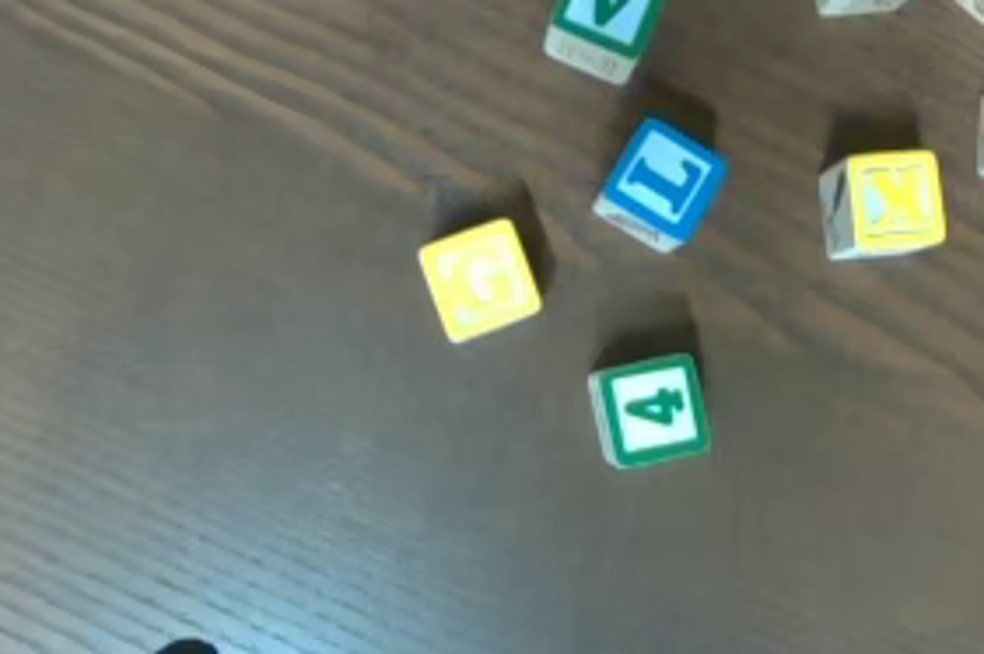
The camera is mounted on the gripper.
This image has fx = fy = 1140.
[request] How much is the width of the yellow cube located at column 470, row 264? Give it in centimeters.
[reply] 3 centimeters
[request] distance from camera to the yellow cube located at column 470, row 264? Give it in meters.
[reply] 0.35 meters
